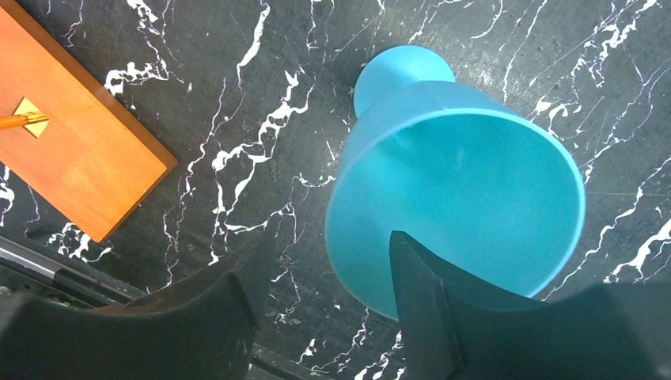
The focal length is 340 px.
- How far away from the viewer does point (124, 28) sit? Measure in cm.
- 26.4 cm
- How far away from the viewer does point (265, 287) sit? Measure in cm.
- 12.9 cm
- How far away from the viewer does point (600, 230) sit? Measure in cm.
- 27.7 cm
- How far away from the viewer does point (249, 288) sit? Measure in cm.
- 10.5 cm
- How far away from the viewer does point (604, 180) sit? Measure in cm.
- 26.1 cm
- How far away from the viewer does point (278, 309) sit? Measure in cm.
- 35.3 cm
